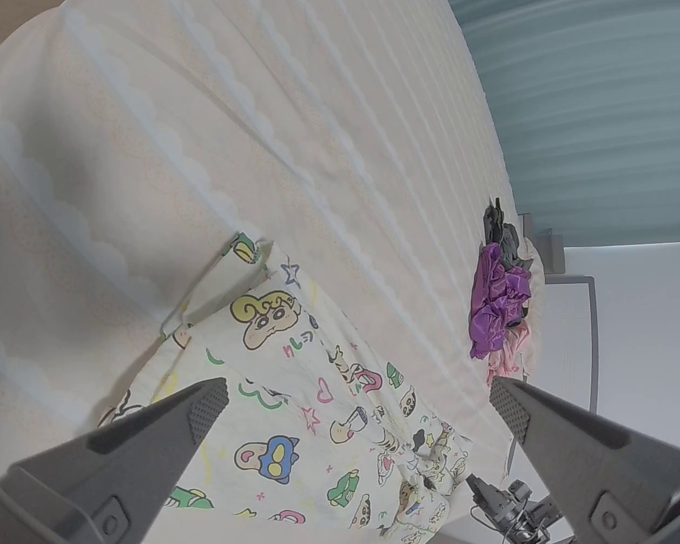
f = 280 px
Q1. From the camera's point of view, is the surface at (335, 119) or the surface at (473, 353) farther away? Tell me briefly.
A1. That would be the surface at (473, 353).

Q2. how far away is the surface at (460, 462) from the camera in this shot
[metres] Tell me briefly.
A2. Around 0.449 m.

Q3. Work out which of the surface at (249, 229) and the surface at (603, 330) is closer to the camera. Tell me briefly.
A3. Pretty sure it's the surface at (249, 229).

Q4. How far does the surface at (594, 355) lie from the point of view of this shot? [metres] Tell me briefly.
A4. I'd say 1.254 m.

